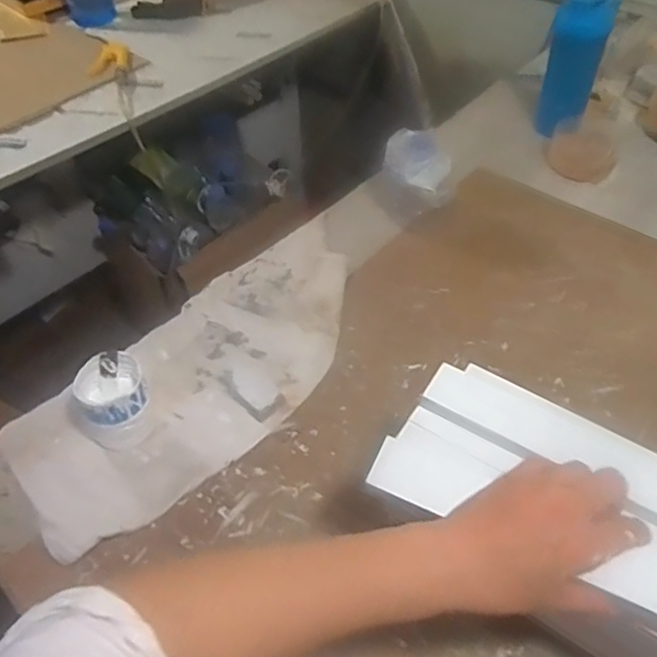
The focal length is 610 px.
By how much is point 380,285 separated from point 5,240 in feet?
3.531

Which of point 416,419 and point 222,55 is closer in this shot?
point 416,419

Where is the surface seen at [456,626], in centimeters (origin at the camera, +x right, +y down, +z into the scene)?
(10.7, 24.6, 52.4)

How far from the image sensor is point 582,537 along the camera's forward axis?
0.372 meters

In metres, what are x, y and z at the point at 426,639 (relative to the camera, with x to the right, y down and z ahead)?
(0.081, 0.254, 0.519)

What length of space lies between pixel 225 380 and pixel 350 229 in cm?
30.4

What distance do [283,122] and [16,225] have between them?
2.802 ft

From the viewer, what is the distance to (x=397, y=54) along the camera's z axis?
148.5 centimetres

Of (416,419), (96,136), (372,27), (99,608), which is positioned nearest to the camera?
(99,608)

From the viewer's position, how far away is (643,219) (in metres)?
0.879

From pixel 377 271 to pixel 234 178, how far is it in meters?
0.830

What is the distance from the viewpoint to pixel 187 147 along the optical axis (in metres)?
1.462

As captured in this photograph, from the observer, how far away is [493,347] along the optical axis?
72.3 centimetres

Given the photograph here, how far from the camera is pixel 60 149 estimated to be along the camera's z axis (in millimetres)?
1147

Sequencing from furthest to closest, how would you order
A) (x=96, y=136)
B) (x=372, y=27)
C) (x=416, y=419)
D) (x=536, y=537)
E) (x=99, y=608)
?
(x=372, y=27), (x=96, y=136), (x=416, y=419), (x=536, y=537), (x=99, y=608)

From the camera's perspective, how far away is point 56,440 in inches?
26.26

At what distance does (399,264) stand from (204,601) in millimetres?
554

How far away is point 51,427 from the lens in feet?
2.212

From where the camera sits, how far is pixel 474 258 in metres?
0.824

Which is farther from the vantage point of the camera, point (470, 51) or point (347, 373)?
point (470, 51)

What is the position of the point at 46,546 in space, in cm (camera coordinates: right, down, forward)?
(-25.7, 19.7, 58.1)

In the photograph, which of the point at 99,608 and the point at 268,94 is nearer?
the point at 99,608

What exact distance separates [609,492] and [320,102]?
5.563 feet
